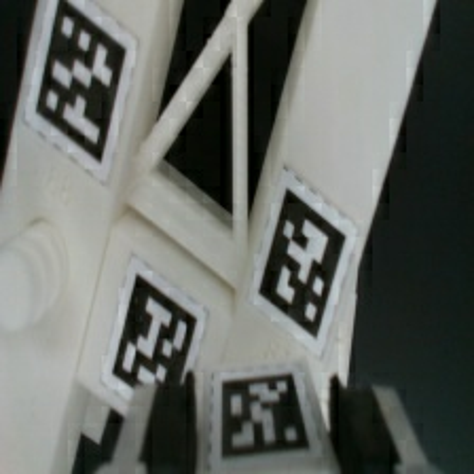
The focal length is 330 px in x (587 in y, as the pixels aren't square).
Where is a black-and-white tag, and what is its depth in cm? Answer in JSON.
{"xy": [81, 77], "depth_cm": 9.4}
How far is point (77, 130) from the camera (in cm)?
9.6
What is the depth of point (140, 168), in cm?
10.5
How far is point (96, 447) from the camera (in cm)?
21.1
